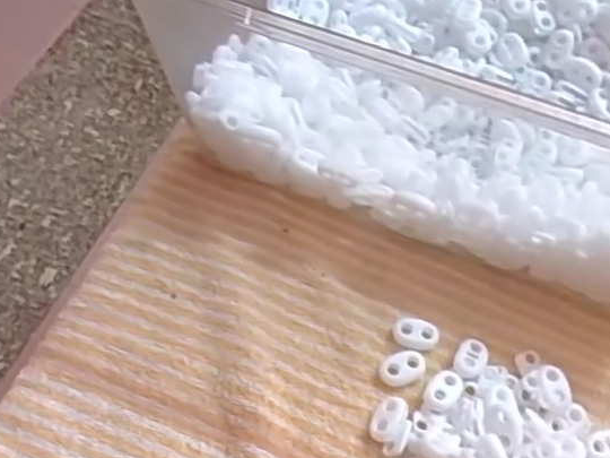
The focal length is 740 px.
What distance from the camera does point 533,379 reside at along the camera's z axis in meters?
0.336

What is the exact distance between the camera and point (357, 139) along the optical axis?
39.0cm

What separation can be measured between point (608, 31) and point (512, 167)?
0.341ft

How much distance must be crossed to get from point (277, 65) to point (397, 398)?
0.632 ft

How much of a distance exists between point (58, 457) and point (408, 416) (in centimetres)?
15.9

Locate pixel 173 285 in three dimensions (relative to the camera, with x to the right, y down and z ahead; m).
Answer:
(-0.067, 0.029, 0.380)

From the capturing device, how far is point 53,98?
3.736 ft

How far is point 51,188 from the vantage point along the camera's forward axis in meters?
1.035

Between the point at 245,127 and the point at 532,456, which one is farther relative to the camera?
the point at 245,127

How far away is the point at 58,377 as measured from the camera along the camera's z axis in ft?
1.162

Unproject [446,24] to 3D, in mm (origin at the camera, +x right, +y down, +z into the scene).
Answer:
(83, -119, 435)

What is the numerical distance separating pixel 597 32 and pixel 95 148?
797mm

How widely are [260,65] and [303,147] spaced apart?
65mm

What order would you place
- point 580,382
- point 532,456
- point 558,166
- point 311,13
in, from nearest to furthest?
point 532,456 < point 580,382 < point 558,166 < point 311,13

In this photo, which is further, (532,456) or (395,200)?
(395,200)

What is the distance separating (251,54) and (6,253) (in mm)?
673

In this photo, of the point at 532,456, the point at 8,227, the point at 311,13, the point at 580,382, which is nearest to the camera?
the point at 532,456

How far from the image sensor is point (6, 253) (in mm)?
977

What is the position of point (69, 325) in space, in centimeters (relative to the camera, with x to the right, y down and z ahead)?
(-11.5, 4.7, 36.6)

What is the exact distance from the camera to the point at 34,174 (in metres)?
1.048

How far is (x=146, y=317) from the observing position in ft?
1.221

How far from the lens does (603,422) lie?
13.54 inches

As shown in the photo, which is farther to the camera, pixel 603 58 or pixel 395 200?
pixel 603 58
